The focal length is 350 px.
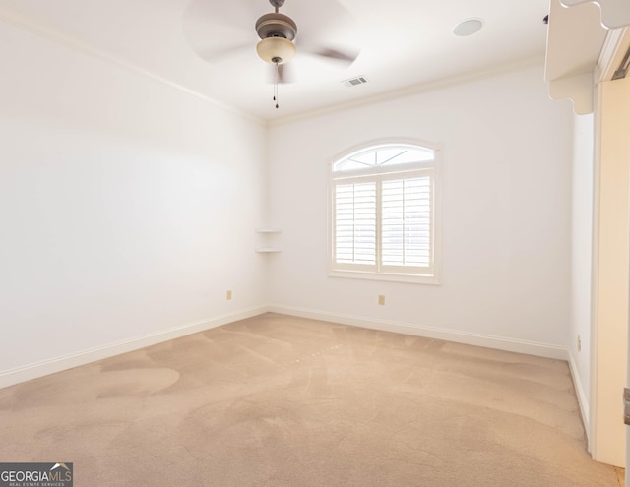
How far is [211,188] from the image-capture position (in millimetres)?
4410

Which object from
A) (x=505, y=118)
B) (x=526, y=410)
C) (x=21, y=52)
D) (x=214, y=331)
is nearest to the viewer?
(x=526, y=410)

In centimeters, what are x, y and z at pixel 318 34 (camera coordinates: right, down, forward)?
(3, -160, 266)

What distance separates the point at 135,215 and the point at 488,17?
367 cm

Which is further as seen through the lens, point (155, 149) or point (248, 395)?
point (155, 149)

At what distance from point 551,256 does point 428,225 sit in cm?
120

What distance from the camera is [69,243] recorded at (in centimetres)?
310

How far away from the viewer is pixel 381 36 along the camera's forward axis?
301 centimetres

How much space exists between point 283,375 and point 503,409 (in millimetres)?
1641

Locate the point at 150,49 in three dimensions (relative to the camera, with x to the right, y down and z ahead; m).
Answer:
(-1.53, -1.80, 3.23)

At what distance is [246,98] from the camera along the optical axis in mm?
4379

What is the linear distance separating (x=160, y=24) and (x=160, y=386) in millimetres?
2899

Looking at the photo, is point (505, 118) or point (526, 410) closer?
point (526, 410)

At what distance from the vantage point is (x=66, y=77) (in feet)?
10.1

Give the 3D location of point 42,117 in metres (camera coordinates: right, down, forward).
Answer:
(-2.29, -1.06, 2.93)

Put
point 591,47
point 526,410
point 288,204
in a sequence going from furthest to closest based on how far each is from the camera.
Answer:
point 288,204, point 526,410, point 591,47

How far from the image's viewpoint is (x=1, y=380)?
2.70 metres

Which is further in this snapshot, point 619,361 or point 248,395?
point 248,395

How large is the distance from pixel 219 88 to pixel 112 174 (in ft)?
5.16

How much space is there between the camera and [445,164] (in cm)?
384

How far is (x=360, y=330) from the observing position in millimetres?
4289

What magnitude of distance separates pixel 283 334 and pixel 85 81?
323 centimetres

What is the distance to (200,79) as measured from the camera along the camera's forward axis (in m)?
3.83
